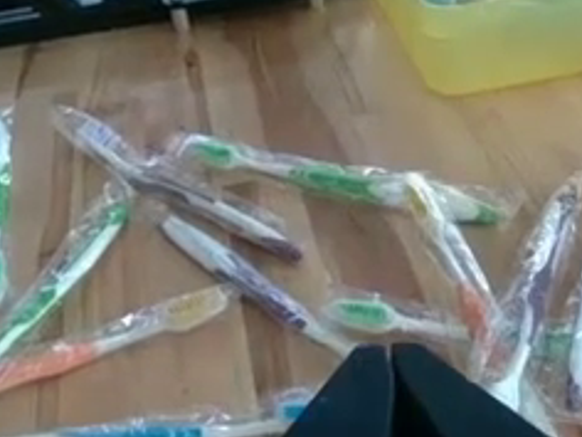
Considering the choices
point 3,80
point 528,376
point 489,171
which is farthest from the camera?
point 3,80

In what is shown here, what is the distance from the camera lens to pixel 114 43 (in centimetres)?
60.7

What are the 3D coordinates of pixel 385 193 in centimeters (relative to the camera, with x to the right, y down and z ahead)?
(5.2, -1.3, 43.5)

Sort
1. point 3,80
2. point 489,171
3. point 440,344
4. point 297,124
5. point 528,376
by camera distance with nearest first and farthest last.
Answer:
point 528,376 → point 440,344 → point 489,171 → point 297,124 → point 3,80

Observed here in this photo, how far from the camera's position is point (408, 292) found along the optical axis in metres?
0.38

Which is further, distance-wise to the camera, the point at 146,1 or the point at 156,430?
the point at 146,1

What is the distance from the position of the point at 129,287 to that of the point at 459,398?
33.5 centimetres

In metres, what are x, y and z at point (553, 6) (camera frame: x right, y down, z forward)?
(0.158, -0.127, 0.473)

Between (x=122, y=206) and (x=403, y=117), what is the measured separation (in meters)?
0.18

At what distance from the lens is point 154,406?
0.35m

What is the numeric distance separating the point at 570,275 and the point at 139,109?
30.0cm

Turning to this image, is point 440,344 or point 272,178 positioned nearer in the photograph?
point 440,344

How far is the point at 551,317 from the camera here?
1.133ft

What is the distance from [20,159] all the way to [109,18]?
0.555ft

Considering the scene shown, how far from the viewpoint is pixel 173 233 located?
42.6cm

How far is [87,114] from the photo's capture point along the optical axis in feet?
1.75

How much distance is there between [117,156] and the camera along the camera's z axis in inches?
19.07

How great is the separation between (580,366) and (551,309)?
37 mm

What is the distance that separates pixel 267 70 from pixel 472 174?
0.18m

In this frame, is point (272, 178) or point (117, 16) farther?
point (117, 16)

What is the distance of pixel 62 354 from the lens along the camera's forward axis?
0.37m

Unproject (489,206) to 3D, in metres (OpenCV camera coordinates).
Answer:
(0.106, -0.007, 0.420)

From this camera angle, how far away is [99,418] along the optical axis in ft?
1.13
